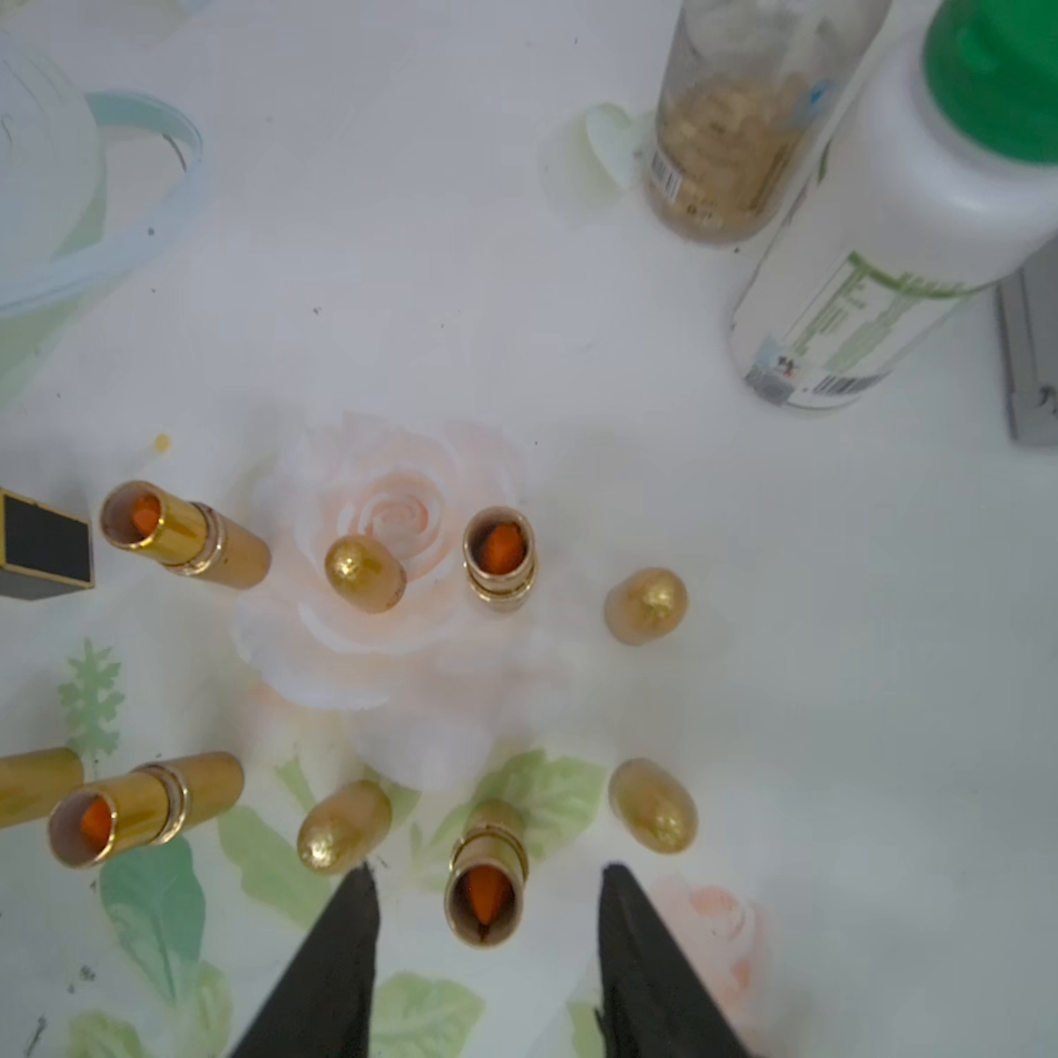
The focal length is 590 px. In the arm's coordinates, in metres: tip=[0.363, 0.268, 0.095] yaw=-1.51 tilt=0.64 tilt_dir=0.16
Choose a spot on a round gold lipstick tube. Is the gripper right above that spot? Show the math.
Round gold lipstick tube: at (484, 901)
Where the gripper would land: (510, 784)
Gap right in the image ~ -0.004 m
Gap up in the image ~ -0.013 m
Image right, in the arm's axes = (cos(yaw), sin(yaw)) = (cos(-1.51), sin(-1.51)) = (0.061, -0.998)
Image up, in the arm's axes = (-sin(yaw), cos(yaw)) = (0.998, 0.061)
Move = gap right * image right + gap up * image up = -0.004 * (0.061, -0.998) + (-0.013) * (0.998, 0.061) = (-0.013, 0.003) m
New position = tip + move = (0.363, 0.268) + (-0.013, 0.003) = (0.350, 0.271) m
Length of the move = sqrt((-0.013)**2 + 0.003**2) = 0.013 m
Lined up (within 0.02 m)? 0.013 < 0.02, so yes
